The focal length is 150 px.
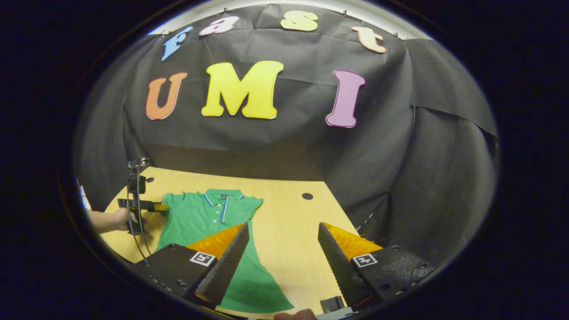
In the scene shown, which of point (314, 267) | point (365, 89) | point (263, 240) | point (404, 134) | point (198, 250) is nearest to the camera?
point (198, 250)

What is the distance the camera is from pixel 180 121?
1.713ft

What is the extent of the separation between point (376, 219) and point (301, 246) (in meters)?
0.62

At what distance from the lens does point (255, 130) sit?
585mm

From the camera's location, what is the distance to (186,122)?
53.0cm

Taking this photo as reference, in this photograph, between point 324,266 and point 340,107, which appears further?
point 340,107

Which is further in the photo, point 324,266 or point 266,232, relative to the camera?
point 266,232

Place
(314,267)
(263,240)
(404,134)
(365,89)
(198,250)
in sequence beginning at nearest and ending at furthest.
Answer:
(198,250) < (314,267) < (263,240) < (365,89) < (404,134)

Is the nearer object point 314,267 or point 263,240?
point 314,267

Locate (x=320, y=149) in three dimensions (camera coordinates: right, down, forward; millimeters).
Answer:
(166, -80, 658)

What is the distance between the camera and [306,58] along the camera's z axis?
46.3cm

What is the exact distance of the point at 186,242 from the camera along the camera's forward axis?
0.879 ft

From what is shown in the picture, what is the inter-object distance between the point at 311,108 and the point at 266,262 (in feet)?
2.12

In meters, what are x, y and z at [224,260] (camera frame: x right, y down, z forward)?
(-0.042, 0.076, 0.070)

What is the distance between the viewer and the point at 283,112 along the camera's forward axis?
21.92 inches

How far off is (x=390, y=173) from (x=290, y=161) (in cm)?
57.2

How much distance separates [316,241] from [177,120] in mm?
833

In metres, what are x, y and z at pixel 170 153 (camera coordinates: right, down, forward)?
(-0.619, -0.067, 0.584)

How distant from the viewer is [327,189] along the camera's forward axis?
2.357 feet

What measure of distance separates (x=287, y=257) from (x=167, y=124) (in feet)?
2.73

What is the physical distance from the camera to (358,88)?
0.51 metres

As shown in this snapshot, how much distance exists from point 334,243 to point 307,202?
515 millimetres

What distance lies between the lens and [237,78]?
47.9 centimetres
